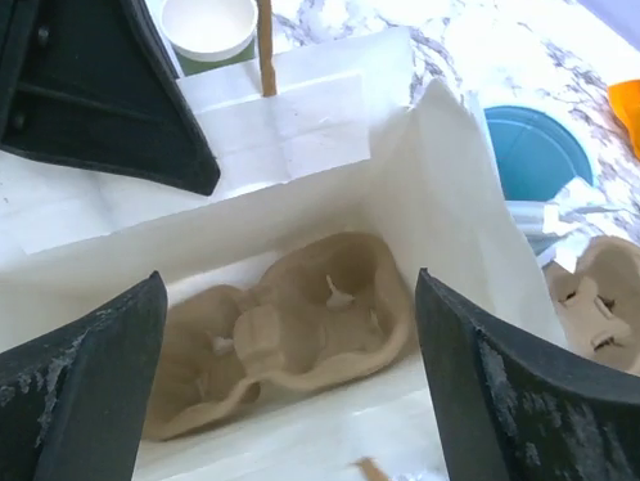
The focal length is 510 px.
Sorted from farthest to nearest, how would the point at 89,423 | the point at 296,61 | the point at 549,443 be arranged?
the point at 296,61, the point at 89,423, the point at 549,443

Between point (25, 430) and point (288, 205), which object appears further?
point (288, 205)

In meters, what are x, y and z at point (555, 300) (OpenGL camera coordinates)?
(0.191, -0.048, -0.412)

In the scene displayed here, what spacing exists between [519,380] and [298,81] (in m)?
0.145

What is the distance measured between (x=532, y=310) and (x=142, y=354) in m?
0.136

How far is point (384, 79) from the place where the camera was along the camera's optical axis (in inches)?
7.78

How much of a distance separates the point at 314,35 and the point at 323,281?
16.00 inches

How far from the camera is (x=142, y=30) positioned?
0.516 feet

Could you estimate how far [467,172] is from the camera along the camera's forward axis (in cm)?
19.4

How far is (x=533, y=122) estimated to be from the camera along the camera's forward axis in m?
0.371

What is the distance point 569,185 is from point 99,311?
25.3cm

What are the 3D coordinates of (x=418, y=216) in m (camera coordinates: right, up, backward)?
(0.044, 0.011, -0.228)

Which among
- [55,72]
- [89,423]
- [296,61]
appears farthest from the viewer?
[296,61]

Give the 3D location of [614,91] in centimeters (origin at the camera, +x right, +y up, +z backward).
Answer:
(30.9, 15.6, -52.6)

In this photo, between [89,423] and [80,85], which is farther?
[80,85]

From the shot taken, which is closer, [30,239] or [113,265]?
[30,239]

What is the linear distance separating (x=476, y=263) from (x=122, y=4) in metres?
0.157

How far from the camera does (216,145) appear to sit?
201 millimetres

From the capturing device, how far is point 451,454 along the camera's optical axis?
11.6 cm

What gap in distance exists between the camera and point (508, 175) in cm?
41.3

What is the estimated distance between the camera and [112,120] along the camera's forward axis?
0.574 feet

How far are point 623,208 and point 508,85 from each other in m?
0.179

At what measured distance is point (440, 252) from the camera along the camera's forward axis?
222 mm
